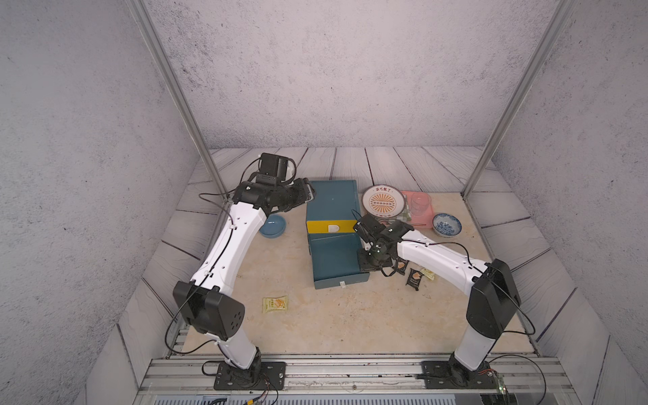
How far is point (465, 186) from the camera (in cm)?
123.6
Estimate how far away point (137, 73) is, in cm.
72.4
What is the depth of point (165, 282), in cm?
83.2
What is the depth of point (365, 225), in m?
0.682
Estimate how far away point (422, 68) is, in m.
0.849
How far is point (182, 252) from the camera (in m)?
0.930
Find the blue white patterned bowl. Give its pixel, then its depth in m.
(446, 225), 1.089 m
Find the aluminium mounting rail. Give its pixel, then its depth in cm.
(305, 375), 76.1 cm
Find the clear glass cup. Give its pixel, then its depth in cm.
(420, 201), 114.5 cm
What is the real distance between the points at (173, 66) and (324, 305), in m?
0.944
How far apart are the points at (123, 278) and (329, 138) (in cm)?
81.5
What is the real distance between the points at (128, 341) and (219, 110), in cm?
78.5
